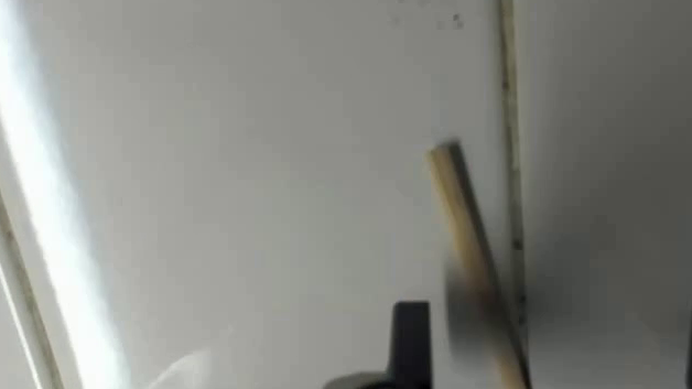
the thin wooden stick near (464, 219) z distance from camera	16 cm
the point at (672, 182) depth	15 cm
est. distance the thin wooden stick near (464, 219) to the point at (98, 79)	8 cm
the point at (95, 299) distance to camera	19 cm
